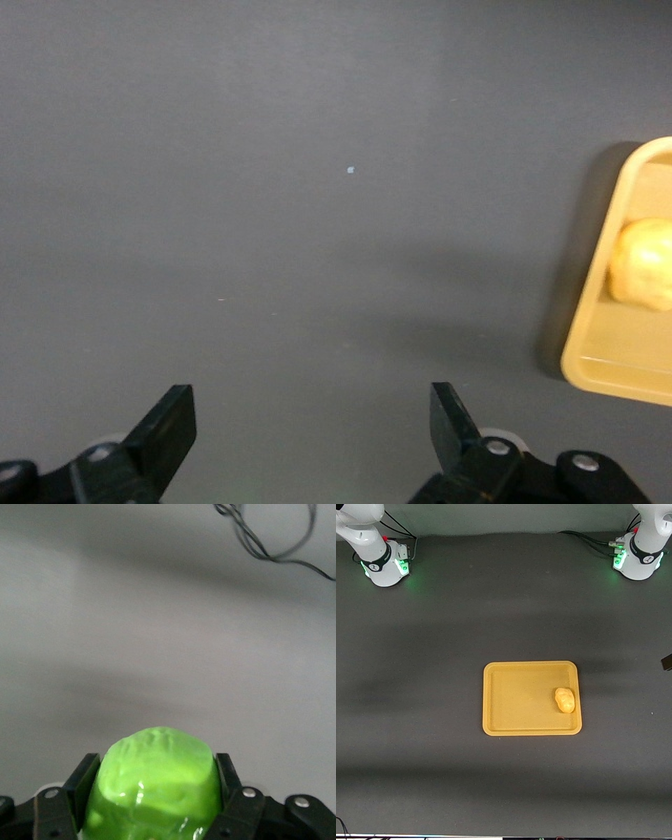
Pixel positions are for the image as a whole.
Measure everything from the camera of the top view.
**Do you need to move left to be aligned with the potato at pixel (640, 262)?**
no

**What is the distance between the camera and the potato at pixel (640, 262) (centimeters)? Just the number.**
37.5

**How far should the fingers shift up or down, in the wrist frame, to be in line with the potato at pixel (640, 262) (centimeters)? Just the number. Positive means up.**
+3.7

